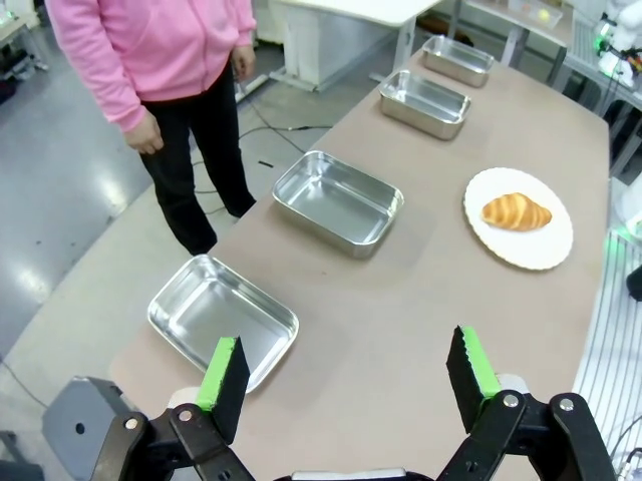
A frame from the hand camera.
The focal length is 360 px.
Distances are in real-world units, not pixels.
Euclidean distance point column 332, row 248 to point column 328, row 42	200.0 centimetres
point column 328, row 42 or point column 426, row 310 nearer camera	Point column 426, row 310
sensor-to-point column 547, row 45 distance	260.8 centimetres
